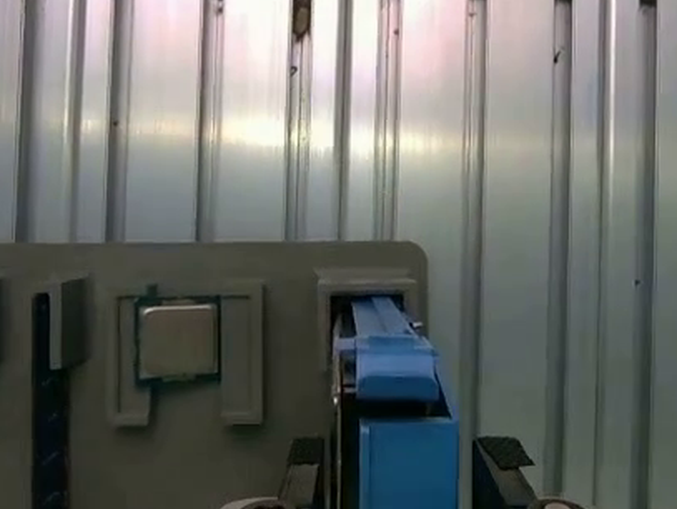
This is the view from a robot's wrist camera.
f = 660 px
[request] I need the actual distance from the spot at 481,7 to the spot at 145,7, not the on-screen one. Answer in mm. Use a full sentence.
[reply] Taking depth into account, the spot at 481,7 and the spot at 145,7 are 153 mm apart.
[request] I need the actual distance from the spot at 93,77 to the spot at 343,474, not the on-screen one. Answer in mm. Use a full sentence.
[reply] Taking depth into account, the spot at 93,77 and the spot at 343,474 are 225 mm apart.
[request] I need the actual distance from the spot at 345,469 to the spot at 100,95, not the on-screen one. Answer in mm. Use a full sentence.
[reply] Taking depth into account, the spot at 345,469 and the spot at 100,95 are 219 mm apart.
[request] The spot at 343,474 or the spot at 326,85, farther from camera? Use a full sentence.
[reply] Seen from the camera, of the spot at 343,474 and the spot at 326,85 the further one is the spot at 326,85.
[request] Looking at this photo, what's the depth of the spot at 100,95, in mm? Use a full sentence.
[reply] The distance between the lens and the spot at 100,95 is 294 mm.
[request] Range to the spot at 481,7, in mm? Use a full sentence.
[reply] The distance from the camera to the spot at 481,7 comes out to 296 mm.
